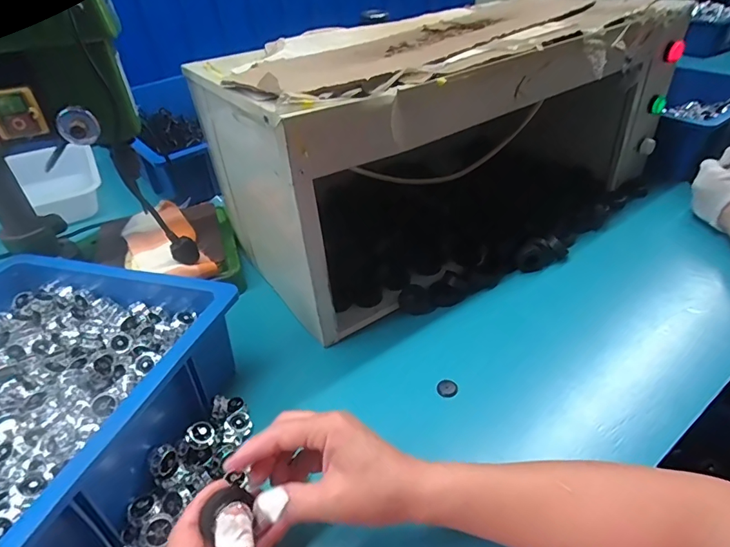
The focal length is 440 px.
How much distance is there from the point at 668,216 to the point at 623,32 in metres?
0.289

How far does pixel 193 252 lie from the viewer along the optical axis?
0.595 meters

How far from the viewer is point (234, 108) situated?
1.511ft

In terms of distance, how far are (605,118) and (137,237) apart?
2.532ft

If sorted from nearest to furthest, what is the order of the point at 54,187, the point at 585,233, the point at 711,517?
the point at 711,517 < the point at 585,233 < the point at 54,187

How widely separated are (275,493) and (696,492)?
11.30 inches

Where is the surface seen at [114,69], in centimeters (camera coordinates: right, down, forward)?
(-29.5, -24.0, 51.8)

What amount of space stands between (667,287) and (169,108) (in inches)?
43.75

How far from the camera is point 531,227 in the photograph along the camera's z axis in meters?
0.636

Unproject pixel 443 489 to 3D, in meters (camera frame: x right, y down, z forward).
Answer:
(0.054, 0.148, 0.308)

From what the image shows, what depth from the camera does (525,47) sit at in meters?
0.531

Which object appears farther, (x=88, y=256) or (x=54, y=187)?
(x=54, y=187)

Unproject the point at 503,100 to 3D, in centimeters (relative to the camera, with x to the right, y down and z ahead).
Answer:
(16.6, -20.8, 52.9)

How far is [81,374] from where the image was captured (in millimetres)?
439

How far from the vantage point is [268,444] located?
1.053 ft

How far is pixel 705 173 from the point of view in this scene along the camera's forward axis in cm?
69.6

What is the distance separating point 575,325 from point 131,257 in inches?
22.82

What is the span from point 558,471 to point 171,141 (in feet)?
3.436

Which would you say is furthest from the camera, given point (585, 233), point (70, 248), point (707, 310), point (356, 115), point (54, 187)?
point (54, 187)

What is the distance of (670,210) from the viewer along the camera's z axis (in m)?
0.716

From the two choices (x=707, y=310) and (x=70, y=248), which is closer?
(x=707, y=310)

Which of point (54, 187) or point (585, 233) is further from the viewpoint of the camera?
point (54, 187)

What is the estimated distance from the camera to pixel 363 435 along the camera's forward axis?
31.7 centimetres
